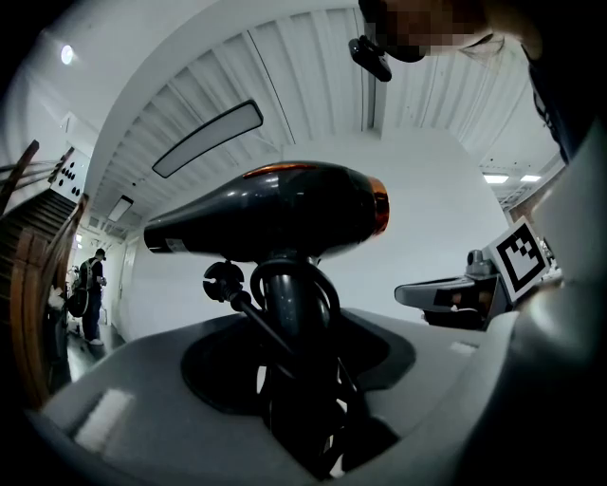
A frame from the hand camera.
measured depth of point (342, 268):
86.2 cm
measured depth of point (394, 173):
97.6 cm
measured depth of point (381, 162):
103.2 cm
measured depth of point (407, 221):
84.3 cm
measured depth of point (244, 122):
77.1 cm
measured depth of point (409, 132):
107.2 cm
